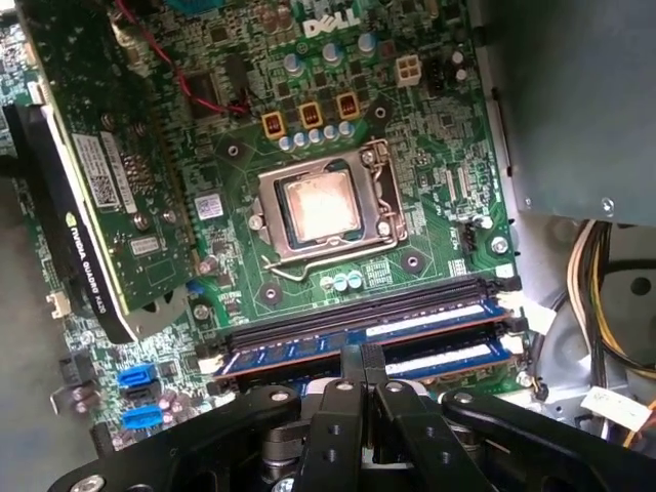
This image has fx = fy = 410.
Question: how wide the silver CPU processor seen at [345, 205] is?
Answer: The estimated width of the silver CPU processor seen at [345, 205] is 5.2 centimeters.

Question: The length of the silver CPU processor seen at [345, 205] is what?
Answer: The object referred to as the silver CPU processor seen at [345, 205] is roughly 7.3 centimeters long.

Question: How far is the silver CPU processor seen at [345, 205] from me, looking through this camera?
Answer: The camera depth at the silver CPU processor seen at [345, 205] is 19.8 centimeters.

